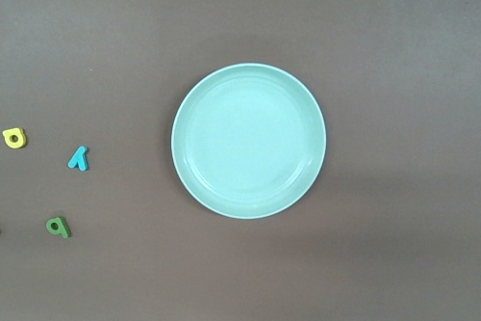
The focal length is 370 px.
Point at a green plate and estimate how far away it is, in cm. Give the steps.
Location: (248, 141)
Edge pixels: (170, 141), (326, 141)
Span in pixels = 326 - 170 = 156 px
True span: about 19.9 cm
Depth = focal length * true span / span in pixels = 370 * 19.9 / 156 = 47.2 cm
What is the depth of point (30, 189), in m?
0.517
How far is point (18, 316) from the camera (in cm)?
58.0
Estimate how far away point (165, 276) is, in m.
0.562
